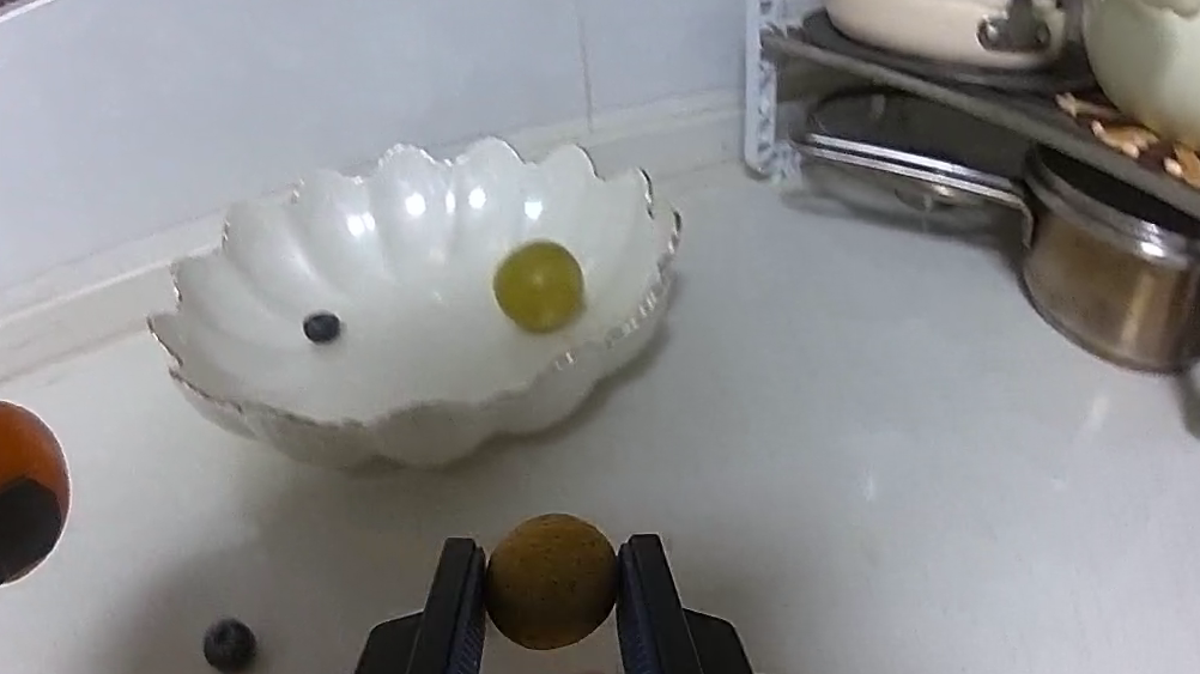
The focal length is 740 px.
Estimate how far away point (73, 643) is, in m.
0.266
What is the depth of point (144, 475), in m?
0.353
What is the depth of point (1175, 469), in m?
0.277
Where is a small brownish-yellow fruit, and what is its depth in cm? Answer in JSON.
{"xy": [552, 581], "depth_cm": 11.4}
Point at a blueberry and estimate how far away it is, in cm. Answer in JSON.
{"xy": [325, 327], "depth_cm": 41.6}
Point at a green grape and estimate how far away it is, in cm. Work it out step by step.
Position in the image: (537, 287)
Opposite edges: (508, 254), (574, 320)
Span in the image = √((574 − 508)² + (320 − 254)²) = 93 px
Real span ≈ 5.0 cm
Depth = focal length × real span / span in the image = 740 × 5.0 / 93 = 39.8 cm
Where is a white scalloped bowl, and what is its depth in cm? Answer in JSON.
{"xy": [253, 267], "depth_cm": 43.6}
